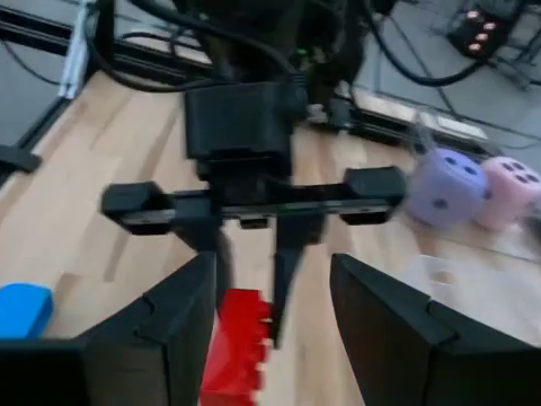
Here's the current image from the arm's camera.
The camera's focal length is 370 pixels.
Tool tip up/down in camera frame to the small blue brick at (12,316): down
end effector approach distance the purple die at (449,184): 35.7 centimeters
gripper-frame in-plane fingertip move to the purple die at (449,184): right: 26.0 centimeters / down: 8.5 centimeters
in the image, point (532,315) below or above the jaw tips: below
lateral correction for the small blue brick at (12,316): left
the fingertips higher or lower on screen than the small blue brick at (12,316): higher
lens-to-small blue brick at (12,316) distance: 26.5 centimeters
